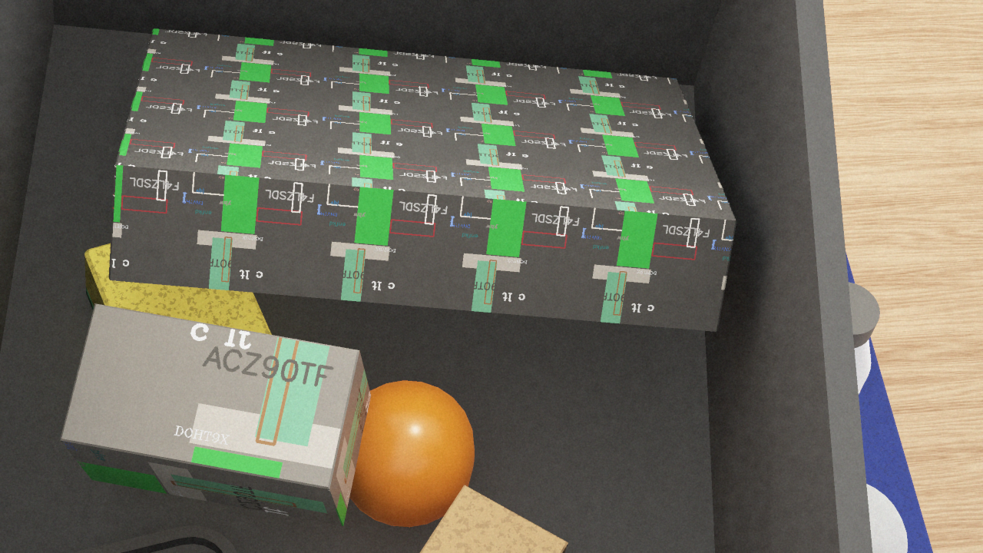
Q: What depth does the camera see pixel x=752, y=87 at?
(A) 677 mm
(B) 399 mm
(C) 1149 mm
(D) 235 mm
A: (C)
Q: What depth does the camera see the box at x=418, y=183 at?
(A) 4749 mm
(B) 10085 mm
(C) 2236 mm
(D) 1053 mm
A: (D)
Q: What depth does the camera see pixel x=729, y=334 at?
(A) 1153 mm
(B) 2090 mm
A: (A)
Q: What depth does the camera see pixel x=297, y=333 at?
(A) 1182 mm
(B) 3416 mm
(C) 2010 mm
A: (A)
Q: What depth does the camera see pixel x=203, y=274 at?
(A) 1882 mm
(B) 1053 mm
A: (B)
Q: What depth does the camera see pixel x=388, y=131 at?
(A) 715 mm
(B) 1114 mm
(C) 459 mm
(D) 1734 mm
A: (B)
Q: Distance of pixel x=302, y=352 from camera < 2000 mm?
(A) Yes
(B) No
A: (A)
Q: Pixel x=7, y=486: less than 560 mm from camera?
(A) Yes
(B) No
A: (B)
